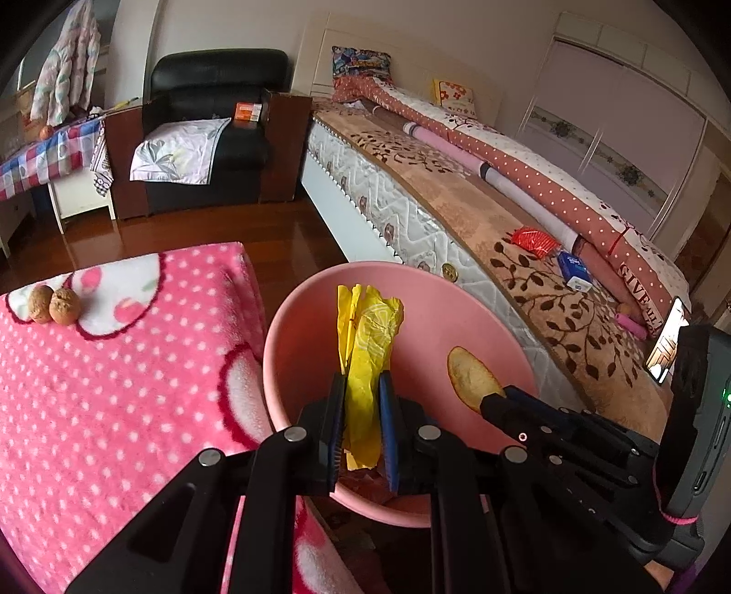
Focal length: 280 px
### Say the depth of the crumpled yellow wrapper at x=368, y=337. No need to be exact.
Estimated at 0.13 meters.

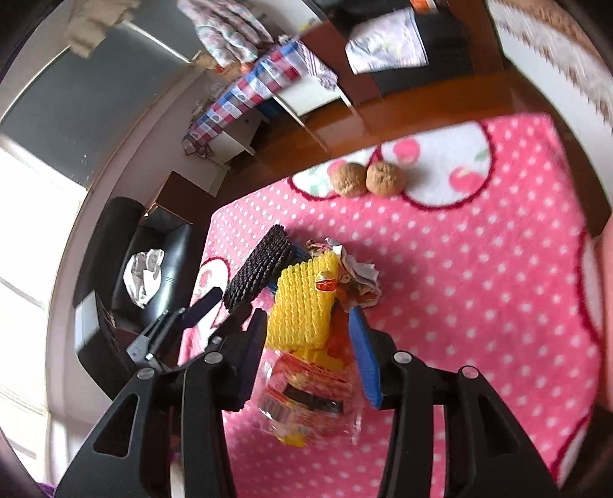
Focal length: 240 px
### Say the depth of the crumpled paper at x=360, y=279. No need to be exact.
Estimated at 0.17 meters.

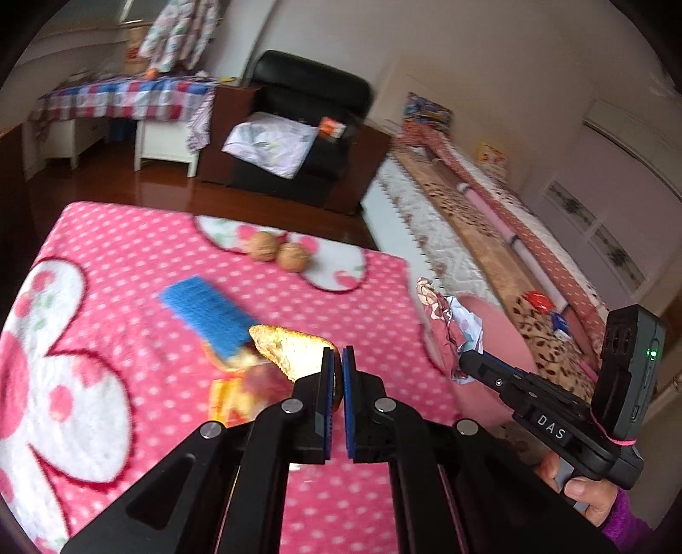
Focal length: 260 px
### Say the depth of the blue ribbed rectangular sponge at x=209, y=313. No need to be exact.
Estimated at 0.20 meters.

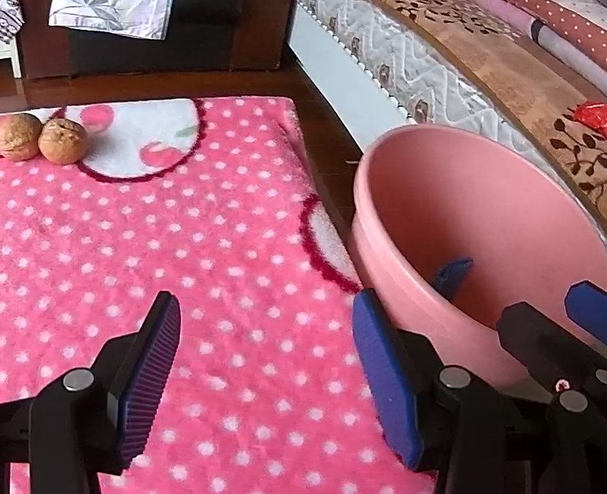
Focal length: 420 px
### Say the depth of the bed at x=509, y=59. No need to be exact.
Estimated at 0.60 meters.

